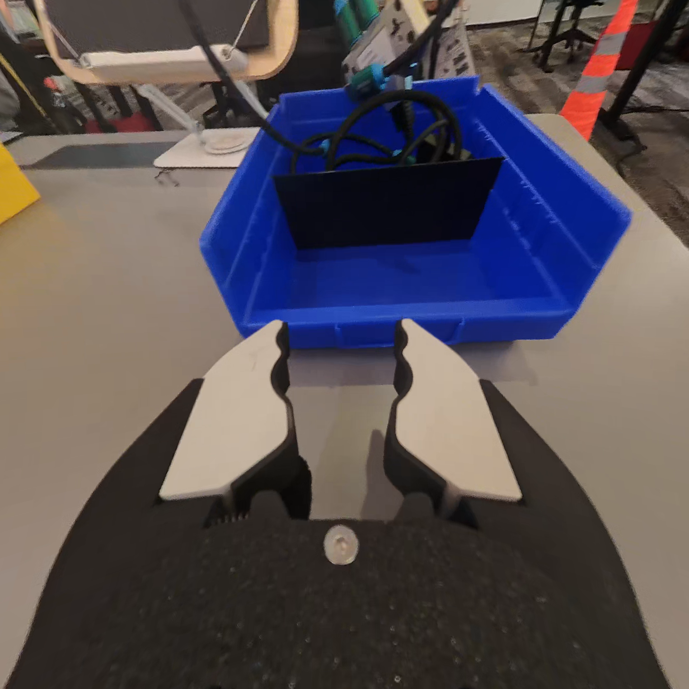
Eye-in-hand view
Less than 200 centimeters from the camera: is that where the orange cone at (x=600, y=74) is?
Yes
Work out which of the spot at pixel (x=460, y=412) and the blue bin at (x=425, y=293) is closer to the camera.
spot at pixel (x=460, y=412)
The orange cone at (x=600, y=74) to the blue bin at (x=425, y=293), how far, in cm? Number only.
175.5
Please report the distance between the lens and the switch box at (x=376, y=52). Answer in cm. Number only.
25.7
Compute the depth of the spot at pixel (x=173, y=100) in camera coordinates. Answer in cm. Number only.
348.9
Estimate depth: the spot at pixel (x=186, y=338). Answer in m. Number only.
0.249
